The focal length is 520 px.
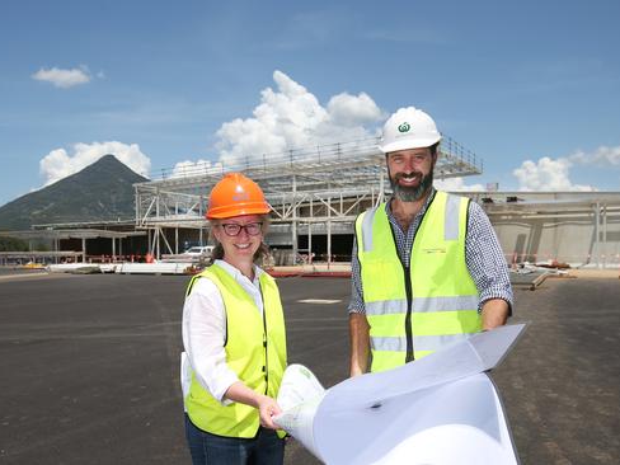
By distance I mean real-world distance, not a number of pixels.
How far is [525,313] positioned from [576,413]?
7.38m

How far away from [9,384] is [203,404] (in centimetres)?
548

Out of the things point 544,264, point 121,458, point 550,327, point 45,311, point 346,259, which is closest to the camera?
point 121,458

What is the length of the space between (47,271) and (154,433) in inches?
1470

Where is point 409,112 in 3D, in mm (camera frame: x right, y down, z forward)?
(470, -568, 2445)

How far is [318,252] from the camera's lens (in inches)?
1739

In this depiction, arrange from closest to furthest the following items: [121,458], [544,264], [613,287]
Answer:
[121,458] → [613,287] → [544,264]

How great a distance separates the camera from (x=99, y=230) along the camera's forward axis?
45260mm

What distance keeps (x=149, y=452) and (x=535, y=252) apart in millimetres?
31891

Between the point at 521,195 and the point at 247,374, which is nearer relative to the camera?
the point at 247,374

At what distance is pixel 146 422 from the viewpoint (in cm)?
493

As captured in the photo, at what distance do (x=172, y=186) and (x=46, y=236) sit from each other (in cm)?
1576

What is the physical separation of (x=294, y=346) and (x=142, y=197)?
38289 mm

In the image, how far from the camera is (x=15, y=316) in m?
12.5

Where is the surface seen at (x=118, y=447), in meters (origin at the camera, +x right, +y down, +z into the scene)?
(-1.61, 1.82, 4.31)

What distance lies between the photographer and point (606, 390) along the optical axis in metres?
5.86

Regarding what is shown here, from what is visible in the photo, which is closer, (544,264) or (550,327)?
(550,327)

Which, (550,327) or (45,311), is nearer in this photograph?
(550,327)

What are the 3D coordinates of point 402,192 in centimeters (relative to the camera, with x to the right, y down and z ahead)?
(43, -19, 241)

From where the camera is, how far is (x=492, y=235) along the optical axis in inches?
88.8

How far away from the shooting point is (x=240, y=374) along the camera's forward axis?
2104mm

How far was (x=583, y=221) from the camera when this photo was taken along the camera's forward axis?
101 feet

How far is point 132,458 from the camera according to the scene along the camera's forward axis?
4.10 meters
